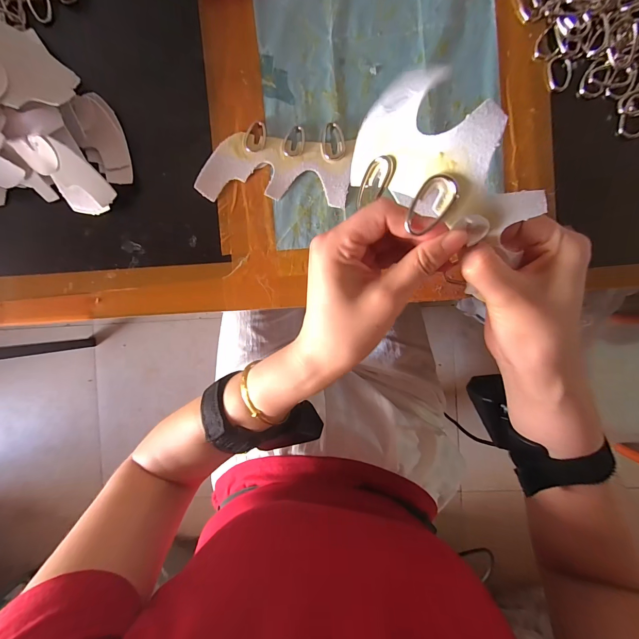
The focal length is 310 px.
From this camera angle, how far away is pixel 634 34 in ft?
0.820

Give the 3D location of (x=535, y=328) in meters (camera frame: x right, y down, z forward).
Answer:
(0.129, 0.005, 0.188)

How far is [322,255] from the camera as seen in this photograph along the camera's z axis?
0.609 ft

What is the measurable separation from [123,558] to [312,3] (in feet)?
1.533

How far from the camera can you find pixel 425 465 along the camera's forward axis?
1.291ft

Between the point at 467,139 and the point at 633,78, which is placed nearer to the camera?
the point at 467,139

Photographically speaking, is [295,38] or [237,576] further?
[295,38]

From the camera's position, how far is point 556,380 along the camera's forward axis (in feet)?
0.647

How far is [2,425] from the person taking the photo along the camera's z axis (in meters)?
1.085

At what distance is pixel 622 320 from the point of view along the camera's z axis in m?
0.916

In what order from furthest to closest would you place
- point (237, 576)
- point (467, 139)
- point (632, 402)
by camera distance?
1. point (632, 402)
2. point (237, 576)
3. point (467, 139)

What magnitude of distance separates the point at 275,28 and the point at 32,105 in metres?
0.213

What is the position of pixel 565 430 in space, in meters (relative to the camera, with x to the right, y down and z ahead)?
(0.164, 0.074, 0.210)

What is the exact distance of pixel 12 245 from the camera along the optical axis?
313 mm

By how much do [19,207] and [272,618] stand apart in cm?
39.4

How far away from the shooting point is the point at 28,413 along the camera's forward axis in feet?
3.538

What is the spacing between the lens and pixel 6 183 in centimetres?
28.5

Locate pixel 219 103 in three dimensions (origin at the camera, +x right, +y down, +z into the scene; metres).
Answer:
(-0.091, -0.196, 0.286)

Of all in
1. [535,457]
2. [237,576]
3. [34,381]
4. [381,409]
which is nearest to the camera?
[237,576]

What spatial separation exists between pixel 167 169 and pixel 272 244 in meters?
0.118

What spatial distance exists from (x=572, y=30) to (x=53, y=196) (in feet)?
1.558

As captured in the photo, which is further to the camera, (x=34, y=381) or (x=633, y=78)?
(x=34, y=381)

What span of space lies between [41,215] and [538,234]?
0.413 metres
